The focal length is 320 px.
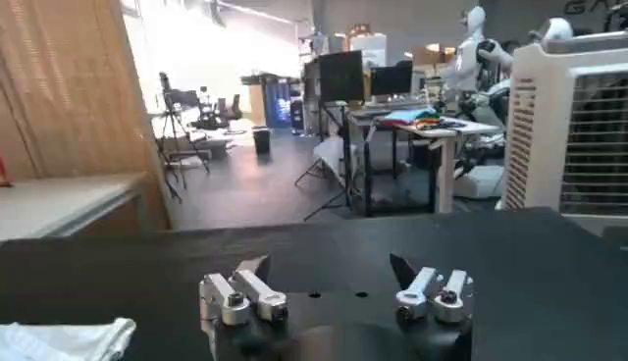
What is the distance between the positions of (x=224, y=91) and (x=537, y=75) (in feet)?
20.13

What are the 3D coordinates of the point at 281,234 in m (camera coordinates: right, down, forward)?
(-0.070, 0.099, 0.639)

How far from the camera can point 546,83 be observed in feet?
3.48

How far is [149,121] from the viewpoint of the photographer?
1080 mm

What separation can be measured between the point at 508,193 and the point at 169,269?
1389mm

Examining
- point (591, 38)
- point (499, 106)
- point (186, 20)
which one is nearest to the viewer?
point (591, 38)

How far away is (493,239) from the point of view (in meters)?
0.56

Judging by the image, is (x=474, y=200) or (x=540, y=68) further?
(x=474, y=200)

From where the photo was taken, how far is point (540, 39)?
5.275ft

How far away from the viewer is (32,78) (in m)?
1.28

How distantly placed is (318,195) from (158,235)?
2.56 metres

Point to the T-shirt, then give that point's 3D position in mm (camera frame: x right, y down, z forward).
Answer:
(63,338), at (-314, 190, 391)

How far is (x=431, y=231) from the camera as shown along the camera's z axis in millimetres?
605

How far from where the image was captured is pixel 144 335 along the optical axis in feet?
1.34

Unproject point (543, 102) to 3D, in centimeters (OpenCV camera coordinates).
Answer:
(77.7, -28.2, 108.2)

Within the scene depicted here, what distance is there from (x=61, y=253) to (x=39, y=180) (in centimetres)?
86.8

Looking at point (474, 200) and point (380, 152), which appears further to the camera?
point (380, 152)

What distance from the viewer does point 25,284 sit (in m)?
0.55
